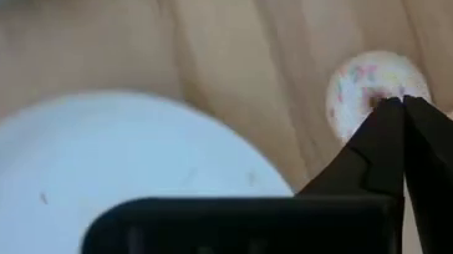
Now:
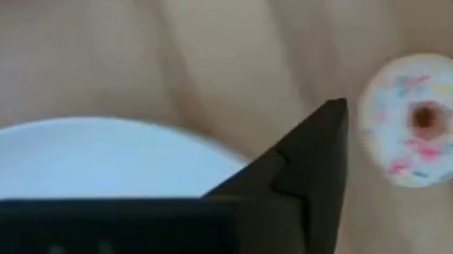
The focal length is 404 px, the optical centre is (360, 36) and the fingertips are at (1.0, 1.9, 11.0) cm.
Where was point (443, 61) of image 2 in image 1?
[392, 57]
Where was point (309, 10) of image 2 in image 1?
[289, 16]
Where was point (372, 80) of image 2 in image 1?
[336, 71]
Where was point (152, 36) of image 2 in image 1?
[169, 35]
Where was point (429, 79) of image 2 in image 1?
[378, 68]
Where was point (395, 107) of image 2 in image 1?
[350, 91]
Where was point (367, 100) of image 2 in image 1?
[332, 86]
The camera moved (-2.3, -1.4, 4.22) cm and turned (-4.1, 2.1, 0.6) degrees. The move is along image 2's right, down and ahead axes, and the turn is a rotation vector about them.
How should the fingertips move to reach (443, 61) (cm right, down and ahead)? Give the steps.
Same point in image 1: (392, 57)
Lens distortion: small
With the camera's turn undone = (392, 57) rotated by (4.1, -2.1, -0.6) degrees = (377, 28)
Shift in x = 377 - 443 = -66 px
Pixels from centre = 377 - 360 = 17 px
Depth = (focal length * move right - pixels from centre * move ahead) / shift = (404 * (-2.3) - 17 * 4.22) / (-66) = (-929.2 - 71.74) / (-66) = -1000.94 / (-66) = 15.2 cm
Right of the camera = (x - centre x) * depth / focal length = (443 - 360) * 15.2 / 404 = 3.1 cm
Down from the camera = (y - centre y) * depth / focal length = (61 - 36) * 15.2 / 404 = 0.9 cm
From the fingertips = (right, down, depth) - fingertips = (3.1, 0.9, 15.2) - (1.0, 1.9, 11.0) = (2.1, -1.0, 4.2) cm
Between the fingers? no
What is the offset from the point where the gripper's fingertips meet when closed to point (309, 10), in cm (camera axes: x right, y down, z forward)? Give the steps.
Same point in image 1: (289, 16)
Lens distortion: small
With the camera's turn undone = (289, 16) rotated by (4.1, -2.1, -0.6) degrees = (273, -13)
Shift in x = 273 - 309 = -36 px
Pixels from centre = 273 - 360 = -87 px
Depth = (focal length * move right - pixels from centre * move ahead) / shift = (404 * (-2.3) - (-87) * 4.22) / (-36) = (-929.2 - (-367.14)) / (-36) = -562.06 / (-36) = 15.6 cm
Right of the camera = (x - centre x) * depth / focal length = (309 - 360) * 15.6 / 404 = -2.0 cm
Down from the camera = (y - centre y) * depth / focal length = (10 - 36) * 15.6 / 404 = -1.0 cm
From the fingertips = (right, down, depth) - fingertips = (-2.0, -1.0, 15.6) - (1.0, 1.9, 11.0) = (-3.0, -2.9, 4.6) cm
Between the fingers? no
